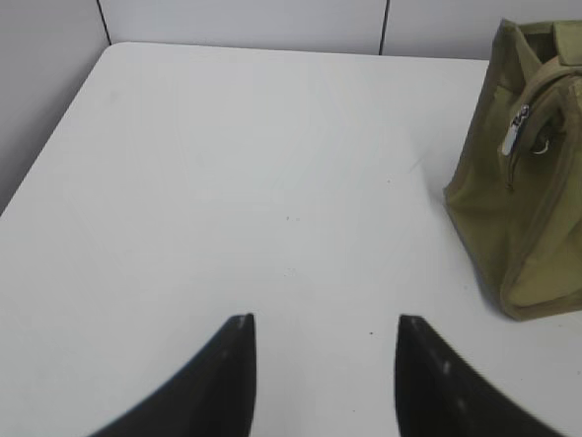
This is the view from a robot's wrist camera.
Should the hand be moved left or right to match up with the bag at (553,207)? Right
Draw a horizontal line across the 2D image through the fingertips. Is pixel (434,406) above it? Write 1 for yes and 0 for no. 0
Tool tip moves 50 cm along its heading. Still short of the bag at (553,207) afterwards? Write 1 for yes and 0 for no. 0
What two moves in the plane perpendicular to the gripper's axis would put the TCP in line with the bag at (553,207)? 16.1 cm to the right, 4.0 cm down
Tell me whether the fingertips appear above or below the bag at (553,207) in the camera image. Below
